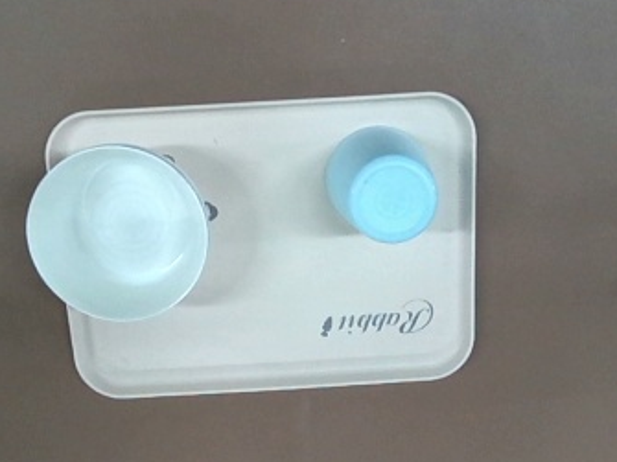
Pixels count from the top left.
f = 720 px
depth of the surface at (x=196, y=223) = 19.4 inches
distance camera to the surface at (x=382, y=56) = 19.9 inches
the surface at (x=455, y=300) camera distance = 21.5 inches
dist the surface at (x=455, y=300) to the surface at (x=214, y=17) = 10.8 inches
